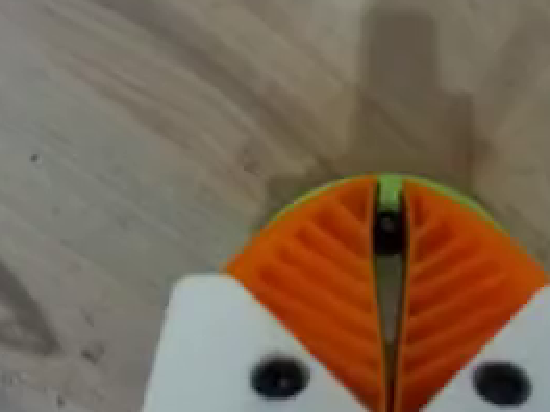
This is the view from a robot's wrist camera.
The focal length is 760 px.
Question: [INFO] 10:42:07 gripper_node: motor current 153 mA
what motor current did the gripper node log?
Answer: It logged a motor current of 153 mA.

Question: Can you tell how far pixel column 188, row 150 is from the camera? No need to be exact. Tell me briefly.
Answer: The estimated depth of pixel column 188, row 150 from the camera is 22 centimeters.

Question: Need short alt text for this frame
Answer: Orange ribbed gripper fingers over a wooden surface

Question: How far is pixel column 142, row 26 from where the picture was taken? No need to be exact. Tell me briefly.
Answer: The camera sees pixel column 142, row 26 at a depth of 21 centimeters.

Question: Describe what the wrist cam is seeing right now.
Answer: Two orange ribbed gripper fingers on white mounts are nearly closed at the bottom of the frame, with something green and a small dark part visible at their tips. Behind them is a pale wood-grain surface with a few dark specks and soft shadows. The image is a bit blurry.

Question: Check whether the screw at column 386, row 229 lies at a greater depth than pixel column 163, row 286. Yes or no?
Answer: No.

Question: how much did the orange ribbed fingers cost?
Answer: Can't tell from a photo.

